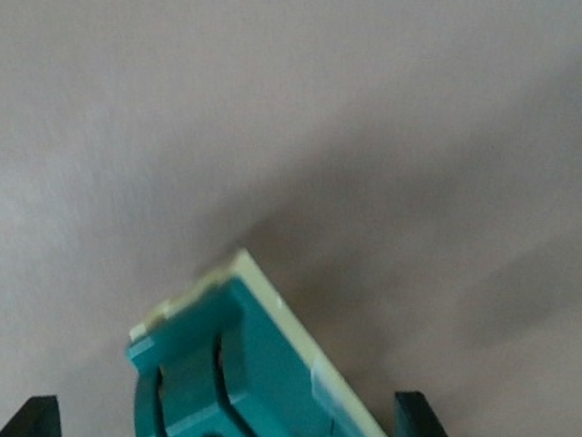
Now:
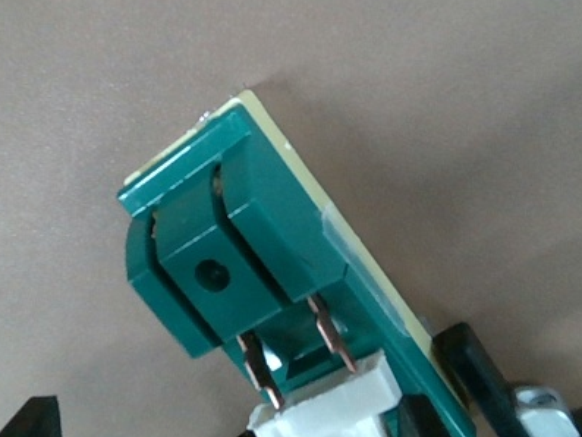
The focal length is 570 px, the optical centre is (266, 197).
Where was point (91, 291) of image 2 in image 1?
[95, 415]
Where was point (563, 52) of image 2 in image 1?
[525, 229]
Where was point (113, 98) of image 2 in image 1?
[119, 252]
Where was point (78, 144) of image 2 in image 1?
[85, 289]
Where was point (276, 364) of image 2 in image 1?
out of view
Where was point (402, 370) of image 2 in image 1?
out of view
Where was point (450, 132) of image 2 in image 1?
[426, 292]
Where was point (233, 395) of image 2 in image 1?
out of view
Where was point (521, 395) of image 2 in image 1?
out of view
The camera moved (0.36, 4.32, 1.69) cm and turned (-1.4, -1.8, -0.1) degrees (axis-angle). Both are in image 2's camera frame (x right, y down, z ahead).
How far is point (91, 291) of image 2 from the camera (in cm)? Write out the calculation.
In image 1: (95, 415)
Lens distortion: small
With the camera's turn undone = (95, 415) rotated by (1.4, 1.8, 0.1) degrees = (115, 397)
Shift in y = 397 - 291 = 106 px
Pixels from centre = 397 - 197 = 200 px
Depth = (focal length · move down - pixels from centre · move ahead) / shift = (570 · 4.32 - 200 · 1.69) / 106 = (2462.4 - 338) / 106 = 2124.4 / 106 = 20.0 cm
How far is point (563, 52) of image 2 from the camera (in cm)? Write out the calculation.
In image 1: (525, 229)
Lens distortion: small
With the camera's turn undone = (525, 229) rotated by (1.4, 1.8, 0.1) degrees = (547, 216)
Shift in y = 216 - 52 = 164 px
Pixels from centre = 216 - 197 = 19 px
Depth = (focal length · move down - pixels from centre · move ahead) / shift = (570 · 4.32 - 19 · 1.69) / 164 = (2462.4 - 32.11) / 164 = 2430.29 / 164 = 14.8 cm
